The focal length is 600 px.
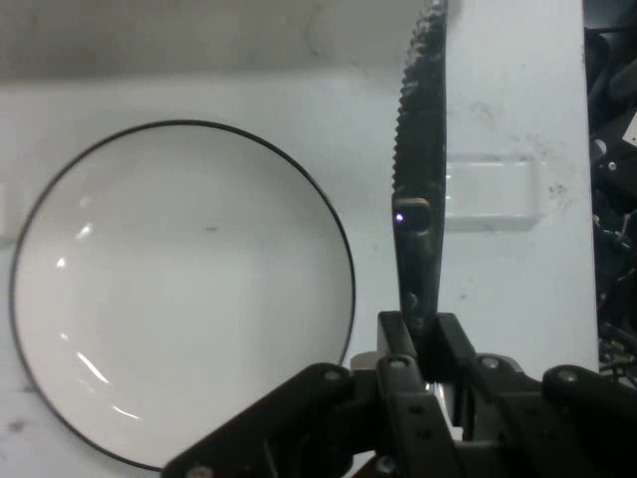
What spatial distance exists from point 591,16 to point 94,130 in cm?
60.5

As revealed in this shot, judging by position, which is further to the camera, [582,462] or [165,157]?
[165,157]

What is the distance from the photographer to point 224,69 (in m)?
0.336

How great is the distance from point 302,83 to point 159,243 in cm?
11.8

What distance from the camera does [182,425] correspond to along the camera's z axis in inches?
12.54

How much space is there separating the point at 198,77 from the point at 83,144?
0.243 ft

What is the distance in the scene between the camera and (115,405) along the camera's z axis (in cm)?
32.1

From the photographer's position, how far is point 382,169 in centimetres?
32.9

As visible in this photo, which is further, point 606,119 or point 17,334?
point 606,119

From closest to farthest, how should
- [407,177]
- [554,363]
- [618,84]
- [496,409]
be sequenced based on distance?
[496,409] < [407,177] < [554,363] < [618,84]

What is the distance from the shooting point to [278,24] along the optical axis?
1.104 feet

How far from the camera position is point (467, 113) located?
329 mm

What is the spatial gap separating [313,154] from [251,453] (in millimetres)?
241

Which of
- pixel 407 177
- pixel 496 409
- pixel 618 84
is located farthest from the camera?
pixel 618 84

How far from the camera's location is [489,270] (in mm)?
324

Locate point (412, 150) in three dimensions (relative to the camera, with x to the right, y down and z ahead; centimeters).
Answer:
(2.8, -2.6, 17.8)

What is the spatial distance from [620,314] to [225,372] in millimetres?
517

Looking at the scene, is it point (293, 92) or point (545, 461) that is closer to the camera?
point (545, 461)

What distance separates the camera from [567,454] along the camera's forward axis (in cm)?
9.7

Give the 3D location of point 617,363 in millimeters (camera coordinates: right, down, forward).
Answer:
(330, 139, 672)

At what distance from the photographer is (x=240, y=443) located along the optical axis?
0.108 m

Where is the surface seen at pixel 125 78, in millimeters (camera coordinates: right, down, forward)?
(-107, -89, 337)

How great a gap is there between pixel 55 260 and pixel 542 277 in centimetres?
26.1
